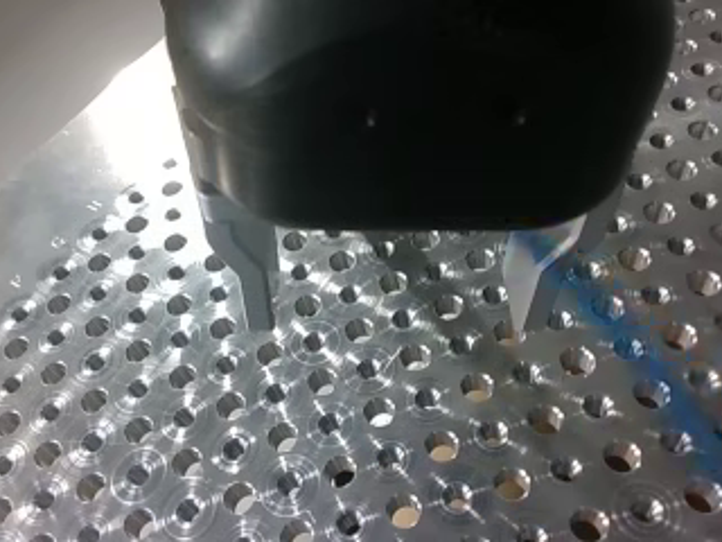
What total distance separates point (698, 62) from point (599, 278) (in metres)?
0.104

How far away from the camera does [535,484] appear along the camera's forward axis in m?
0.175

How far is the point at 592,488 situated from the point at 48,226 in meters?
0.211

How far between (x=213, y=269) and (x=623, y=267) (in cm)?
13.3

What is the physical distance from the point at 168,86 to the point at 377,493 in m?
0.205

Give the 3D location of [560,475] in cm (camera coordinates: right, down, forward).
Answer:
(5.2, 5.3, 17.8)

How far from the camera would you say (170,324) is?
0.737 feet

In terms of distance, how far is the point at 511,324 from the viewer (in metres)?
0.204

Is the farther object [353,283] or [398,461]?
[353,283]

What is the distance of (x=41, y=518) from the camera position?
7.54 inches

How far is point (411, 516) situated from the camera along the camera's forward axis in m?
0.176

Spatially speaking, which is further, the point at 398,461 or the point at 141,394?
the point at 141,394

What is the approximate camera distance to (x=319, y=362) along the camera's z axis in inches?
8.13

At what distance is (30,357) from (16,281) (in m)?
0.037

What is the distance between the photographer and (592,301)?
0.203 m

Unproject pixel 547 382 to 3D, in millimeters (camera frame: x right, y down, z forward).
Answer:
(51, 31, 190)

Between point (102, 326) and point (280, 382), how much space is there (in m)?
0.069

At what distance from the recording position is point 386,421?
0.629 feet

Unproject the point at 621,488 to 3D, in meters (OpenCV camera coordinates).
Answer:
(0.064, 0.054, 0.170)

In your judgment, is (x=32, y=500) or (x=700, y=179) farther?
(x=700, y=179)

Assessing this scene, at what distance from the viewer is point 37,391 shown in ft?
0.713
